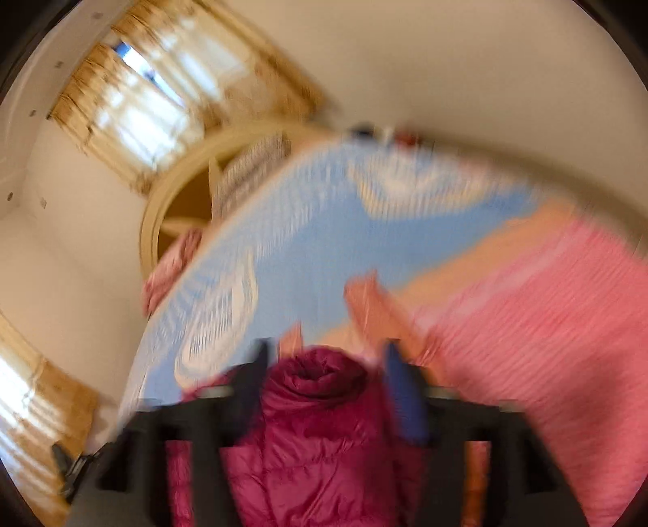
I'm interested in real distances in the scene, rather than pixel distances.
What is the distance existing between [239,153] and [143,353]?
4.277 feet

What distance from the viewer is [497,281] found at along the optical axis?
0.176 metres

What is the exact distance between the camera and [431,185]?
1.023ft

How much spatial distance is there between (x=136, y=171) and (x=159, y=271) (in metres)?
0.868

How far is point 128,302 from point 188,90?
6.096 feet

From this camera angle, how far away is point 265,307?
398 mm

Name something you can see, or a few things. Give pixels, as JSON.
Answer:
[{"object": "jacket", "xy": [324, 426]}]

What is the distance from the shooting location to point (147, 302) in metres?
1.260

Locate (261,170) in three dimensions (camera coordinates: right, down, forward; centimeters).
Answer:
(-36.4, -59.6, 124.2)

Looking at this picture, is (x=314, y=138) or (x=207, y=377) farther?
(x=314, y=138)

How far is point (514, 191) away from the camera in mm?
212

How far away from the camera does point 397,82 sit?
123.2 cm

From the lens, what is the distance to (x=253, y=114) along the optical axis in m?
1.325

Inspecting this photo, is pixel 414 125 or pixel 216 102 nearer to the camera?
pixel 216 102

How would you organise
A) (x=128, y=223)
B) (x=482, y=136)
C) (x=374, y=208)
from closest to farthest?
(x=374, y=208) < (x=482, y=136) < (x=128, y=223)

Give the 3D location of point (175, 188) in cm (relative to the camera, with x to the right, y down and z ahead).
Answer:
(-105.3, -62.8, 141.4)

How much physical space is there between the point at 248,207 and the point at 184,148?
909 mm

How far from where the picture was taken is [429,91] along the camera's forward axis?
1078mm
